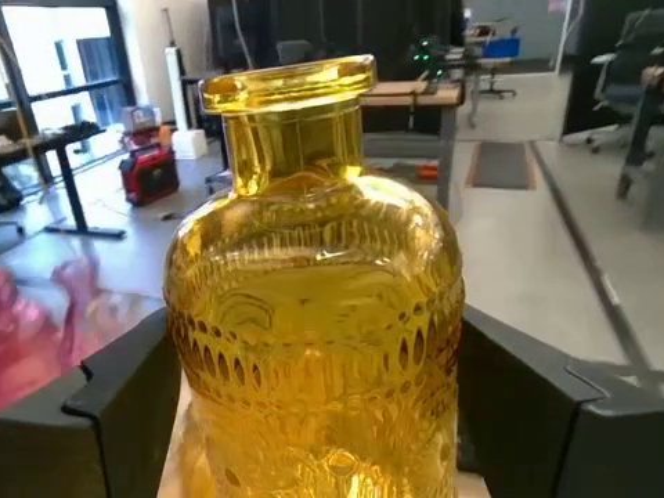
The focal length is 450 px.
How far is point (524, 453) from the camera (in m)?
0.073
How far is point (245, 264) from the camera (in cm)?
7.4
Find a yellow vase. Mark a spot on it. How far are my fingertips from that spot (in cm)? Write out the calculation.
Where the fingertips would meet: at (311, 326), depth ~ 10.9 cm
Yellow vase: at (313, 282), depth ~ 7.2 cm
Forward = object depth - fingertip depth = 7.2 - 10.9 = -3.7 cm
Right of the fingertips ~ -0.3 cm
Down from the fingertips ~ -1.3 cm
Straight-line distance = sqrt(forward**2 + right**2 + down**2) = sqrt((-3.7)**2 + (-0.3)**2 + (-1.3)**2) = 3.9 cm
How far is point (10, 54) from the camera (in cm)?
376.0
